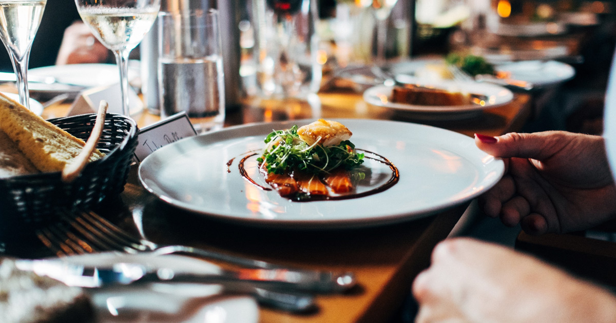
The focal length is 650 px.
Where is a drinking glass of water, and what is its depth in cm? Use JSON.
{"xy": [191, 67], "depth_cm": 68.3}
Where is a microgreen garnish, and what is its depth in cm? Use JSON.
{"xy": [305, 154], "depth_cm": 54.7}
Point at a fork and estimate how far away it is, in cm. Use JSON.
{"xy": [132, 243], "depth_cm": 39.4}
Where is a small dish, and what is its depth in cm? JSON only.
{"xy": [443, 111], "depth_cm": 72.5}
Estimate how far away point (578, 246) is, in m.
0.557
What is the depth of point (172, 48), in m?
0.684
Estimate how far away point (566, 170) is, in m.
0.596
